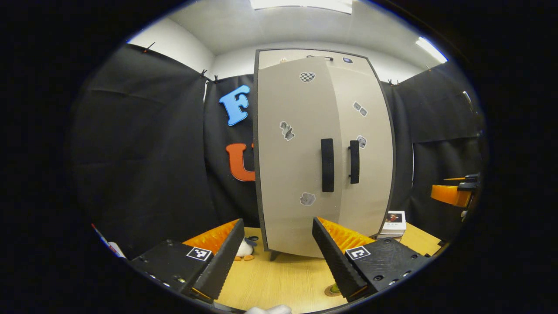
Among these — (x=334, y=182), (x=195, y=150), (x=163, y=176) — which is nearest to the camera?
(x=334, y=182)

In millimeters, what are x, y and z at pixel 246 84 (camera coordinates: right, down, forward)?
(-272, -709, 1000)

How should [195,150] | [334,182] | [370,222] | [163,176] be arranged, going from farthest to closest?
1. [195,150]
2. [163,176]
3. [370,222]
4. [334,182]

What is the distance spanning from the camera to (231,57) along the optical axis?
1285 mm

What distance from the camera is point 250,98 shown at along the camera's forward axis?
101.5cm

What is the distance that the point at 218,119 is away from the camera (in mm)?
1035

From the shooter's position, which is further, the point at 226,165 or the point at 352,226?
the point at 226,165

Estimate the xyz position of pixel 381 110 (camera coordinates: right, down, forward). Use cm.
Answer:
(36.7, -19.3, 36.7)

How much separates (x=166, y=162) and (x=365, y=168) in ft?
3.10

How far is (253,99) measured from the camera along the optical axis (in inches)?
17.23

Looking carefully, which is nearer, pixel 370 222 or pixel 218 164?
pixel 370 222

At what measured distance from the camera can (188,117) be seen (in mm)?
784

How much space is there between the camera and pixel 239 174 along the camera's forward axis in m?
1.06

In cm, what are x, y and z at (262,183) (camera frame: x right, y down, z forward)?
(-5.1, 9.1, 44.0)

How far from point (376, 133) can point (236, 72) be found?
155.9cm

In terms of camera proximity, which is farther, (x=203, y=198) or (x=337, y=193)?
(x=203, y=198)

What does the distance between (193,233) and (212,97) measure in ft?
4.11

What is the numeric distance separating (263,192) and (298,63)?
510 millimetres

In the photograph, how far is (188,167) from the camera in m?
0.80

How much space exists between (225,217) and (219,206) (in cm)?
12.9

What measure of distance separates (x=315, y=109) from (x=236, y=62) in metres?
1.66

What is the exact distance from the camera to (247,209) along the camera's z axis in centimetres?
107.9

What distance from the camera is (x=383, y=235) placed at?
1.295ft
